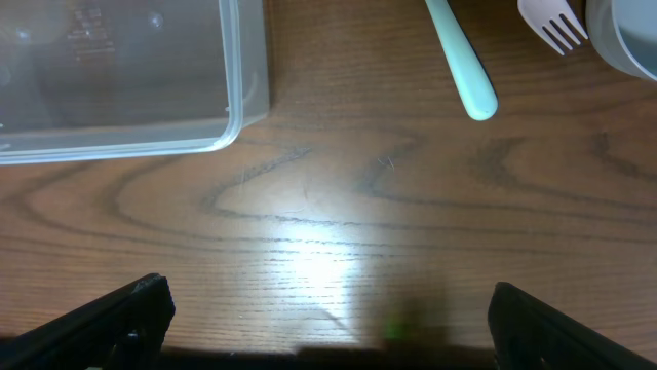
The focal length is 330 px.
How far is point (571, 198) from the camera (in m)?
0.251
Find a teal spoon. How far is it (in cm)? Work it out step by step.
Position in the image: (477, 96)
Opposite edges: (448, 63), (473, 52)
Span in the image = √((473 - 448)² + (63 - 52)²) = 27 px
Physical span ≈ 1.9 cm
Distance from the camera = focal length · physical span / span in the image = 330 · 1.9 / 27 = 23.2 cm
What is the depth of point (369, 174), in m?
0.267
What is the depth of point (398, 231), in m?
0.275
